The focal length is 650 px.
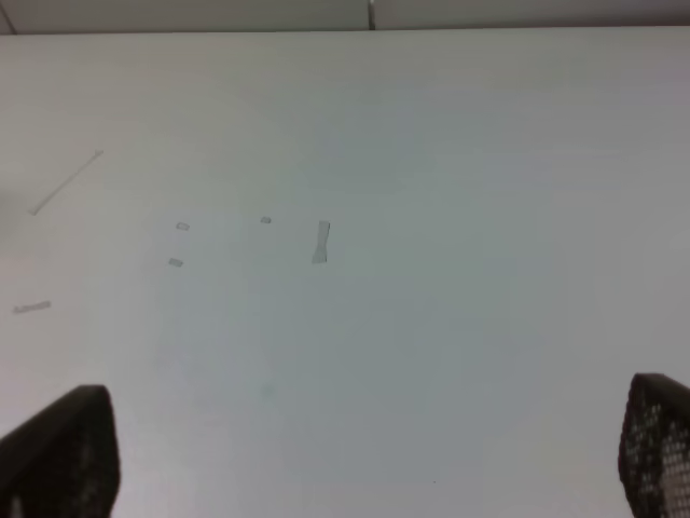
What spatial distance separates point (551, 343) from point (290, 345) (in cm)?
16.2

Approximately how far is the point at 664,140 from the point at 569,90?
0.300 ft

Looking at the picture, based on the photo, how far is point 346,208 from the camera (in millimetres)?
495

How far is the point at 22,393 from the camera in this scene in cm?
41.4

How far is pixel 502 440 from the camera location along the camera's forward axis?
0.365 metres

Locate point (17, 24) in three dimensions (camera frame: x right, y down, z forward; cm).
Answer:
(-34.1, -24.3, 68.5)

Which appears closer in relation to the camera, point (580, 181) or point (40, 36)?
point (580, 181)

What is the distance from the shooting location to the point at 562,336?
406 mm

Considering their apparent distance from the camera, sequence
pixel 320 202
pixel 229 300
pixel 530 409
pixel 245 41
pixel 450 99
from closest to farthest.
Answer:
pixel 530 409, pixel 229 300, pixel 320 202, pixel 450 99, pixel 245 41

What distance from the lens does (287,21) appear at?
2.120ft

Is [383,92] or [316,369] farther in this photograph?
[383,92]

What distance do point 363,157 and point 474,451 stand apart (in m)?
0.259

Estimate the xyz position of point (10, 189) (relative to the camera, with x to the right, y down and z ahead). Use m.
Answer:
(-0.275, -0.057, 0.541)

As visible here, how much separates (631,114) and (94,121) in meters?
0.458

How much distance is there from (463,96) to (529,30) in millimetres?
115

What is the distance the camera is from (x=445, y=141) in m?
0.534

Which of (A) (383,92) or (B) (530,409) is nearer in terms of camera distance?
(B) (530,409)

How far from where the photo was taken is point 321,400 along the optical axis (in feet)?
1.284

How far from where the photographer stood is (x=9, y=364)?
0.429 meters

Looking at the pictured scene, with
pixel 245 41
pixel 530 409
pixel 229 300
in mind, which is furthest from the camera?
pixel 245 41

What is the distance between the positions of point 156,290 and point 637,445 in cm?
39.4

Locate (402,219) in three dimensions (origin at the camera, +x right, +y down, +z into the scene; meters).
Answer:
(0.041, -0.029, 0.483)

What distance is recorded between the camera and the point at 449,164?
51.7 cm
